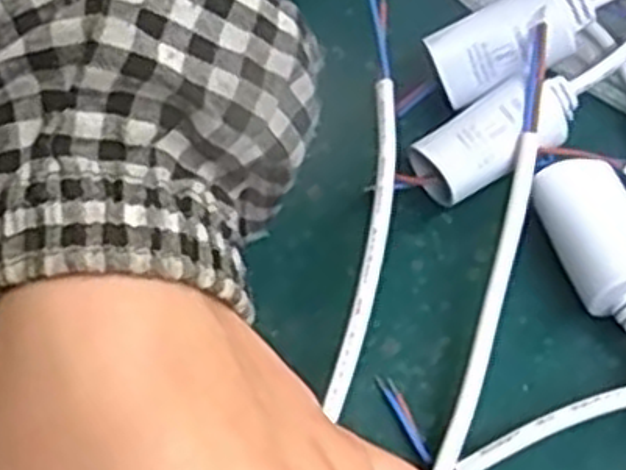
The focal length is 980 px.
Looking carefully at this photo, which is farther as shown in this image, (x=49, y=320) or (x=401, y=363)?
(x=401, y=363)

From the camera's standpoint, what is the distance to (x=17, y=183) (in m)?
0.214

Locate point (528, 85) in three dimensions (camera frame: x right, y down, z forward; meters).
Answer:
(0.064, -0.044, 0.292)

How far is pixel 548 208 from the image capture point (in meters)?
0.287

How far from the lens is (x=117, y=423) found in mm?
193

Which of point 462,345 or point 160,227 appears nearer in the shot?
point 160,227

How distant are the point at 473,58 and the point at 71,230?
5.86 inches

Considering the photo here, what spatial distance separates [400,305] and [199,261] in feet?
0.310

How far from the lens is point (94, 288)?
0.674 feet

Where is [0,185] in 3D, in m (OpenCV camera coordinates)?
(-0.069, -0.011, 0.218)

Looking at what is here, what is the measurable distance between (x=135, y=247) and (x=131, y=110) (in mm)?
33

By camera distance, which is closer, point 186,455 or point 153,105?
point 186,455

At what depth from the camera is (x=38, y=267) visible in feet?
0.673

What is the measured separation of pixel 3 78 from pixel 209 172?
0.170 feet

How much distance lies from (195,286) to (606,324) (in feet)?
0.418

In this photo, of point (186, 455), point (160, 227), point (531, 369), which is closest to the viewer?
point (186, 455)

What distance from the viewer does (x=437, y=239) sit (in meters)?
0.307

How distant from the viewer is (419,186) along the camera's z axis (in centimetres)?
31.2

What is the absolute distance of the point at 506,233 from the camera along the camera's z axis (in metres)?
0.283

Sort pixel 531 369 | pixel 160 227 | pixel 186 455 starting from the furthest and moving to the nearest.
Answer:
pixel 531 369, pixel 160 227, pixel 186 455

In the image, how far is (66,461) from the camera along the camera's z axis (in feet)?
0.635

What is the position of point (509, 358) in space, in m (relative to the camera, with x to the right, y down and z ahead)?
(0.057, 0.036, 0.287)

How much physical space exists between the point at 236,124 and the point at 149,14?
31mm
